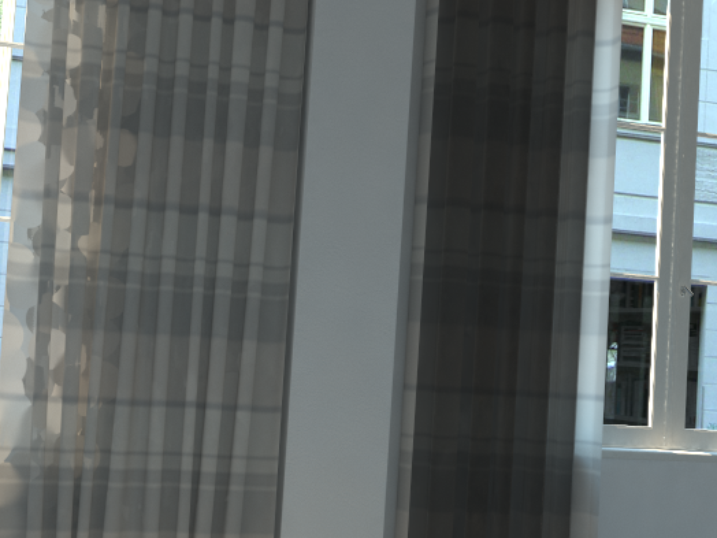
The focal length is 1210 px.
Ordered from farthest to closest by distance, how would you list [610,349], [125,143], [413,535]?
[610,349]
[413,535]
[125,143]

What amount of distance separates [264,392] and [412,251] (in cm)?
74

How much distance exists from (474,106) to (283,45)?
0.73m

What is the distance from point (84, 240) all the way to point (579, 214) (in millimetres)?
1828

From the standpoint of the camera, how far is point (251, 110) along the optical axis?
168 inches

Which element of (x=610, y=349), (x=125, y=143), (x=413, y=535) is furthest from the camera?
(x=610, y=349)

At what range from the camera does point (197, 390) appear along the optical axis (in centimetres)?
414

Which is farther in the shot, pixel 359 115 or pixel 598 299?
pixel 598 299

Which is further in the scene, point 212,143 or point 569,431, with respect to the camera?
point 569,431

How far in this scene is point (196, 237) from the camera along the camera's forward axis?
13.5ft

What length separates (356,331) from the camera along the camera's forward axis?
4.27 m

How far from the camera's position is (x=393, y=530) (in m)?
4.41

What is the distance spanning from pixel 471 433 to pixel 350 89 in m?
1.30

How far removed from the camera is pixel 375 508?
427cm

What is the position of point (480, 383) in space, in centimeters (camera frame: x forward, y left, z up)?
(440, -44, -41)

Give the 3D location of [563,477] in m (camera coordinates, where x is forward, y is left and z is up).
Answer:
(4.49, -0.75, -0.76)

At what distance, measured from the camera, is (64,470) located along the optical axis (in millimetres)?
3930

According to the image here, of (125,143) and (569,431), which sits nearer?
(125,143)

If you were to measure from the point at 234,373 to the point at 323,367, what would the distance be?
0.31 meters

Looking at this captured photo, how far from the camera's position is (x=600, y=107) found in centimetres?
472

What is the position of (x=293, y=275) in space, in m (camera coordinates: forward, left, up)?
(4.27, 0.23, -0.02)

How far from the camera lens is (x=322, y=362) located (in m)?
4.23

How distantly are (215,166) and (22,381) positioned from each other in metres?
0.98
